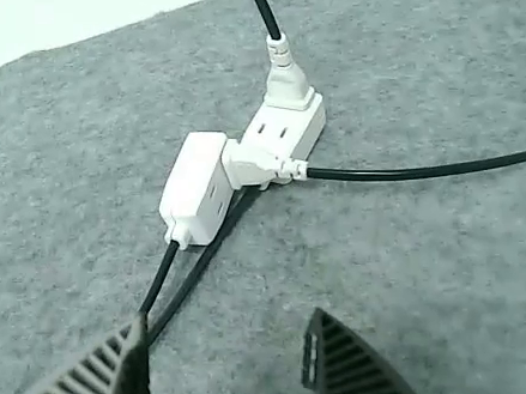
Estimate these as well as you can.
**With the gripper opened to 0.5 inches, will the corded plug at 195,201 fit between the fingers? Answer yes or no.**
No

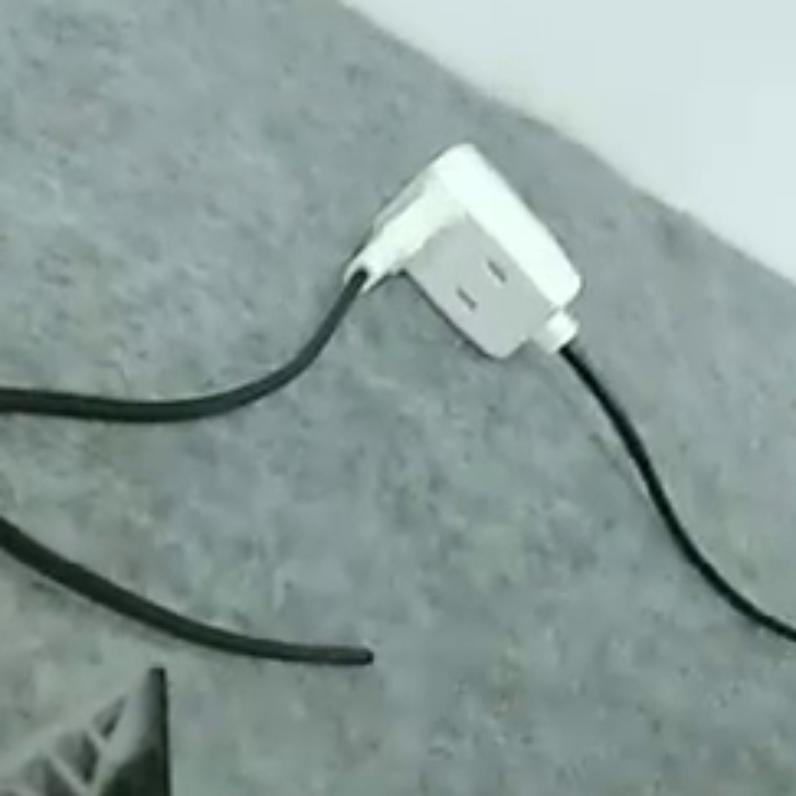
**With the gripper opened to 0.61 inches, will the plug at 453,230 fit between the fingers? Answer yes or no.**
No

